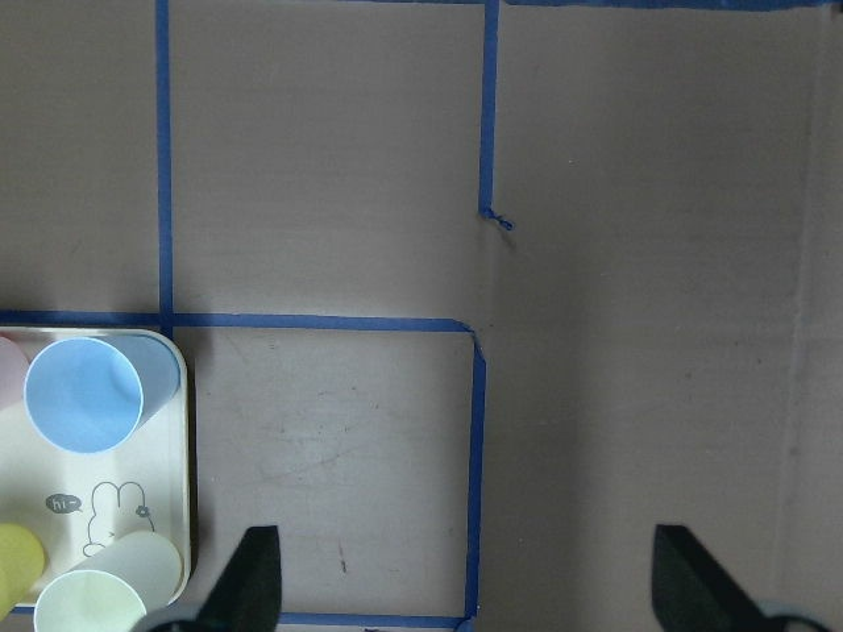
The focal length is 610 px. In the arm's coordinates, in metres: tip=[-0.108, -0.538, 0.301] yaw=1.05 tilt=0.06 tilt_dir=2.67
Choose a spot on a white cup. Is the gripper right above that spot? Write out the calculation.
White cup: pixel (129, 579)
Where the gripper would land: (445, 374)
Gap right in the picture: about -0.215 m
Gap up in the picture: about -0.126 m
Picture right, in the arm's axes = (cos(yaw), sin(yaw)) = (cos(1.05), sin(1.05)) = (0.498, 0.867)
Picture up, in the arm's axes = (-sin(yaw), cos(yaw)) = (-0.867, 0.498)
Move = gap right * picture right + gap up * picture up = -0.215 * (0.498, 0.867) + (-0.126) * (-0.867, 0.498) = (0.002, -0.249) m
Goal = tip + move = (-0.108, -0.538) + (0.002, -0.249) = (-0.106, -0.787) m
Distance to move = sqrt(0.002^2 + (-0.249)^2) = 0.249 m
Lined up (within 0.02 m)? 0.249 >= 0.02, so no
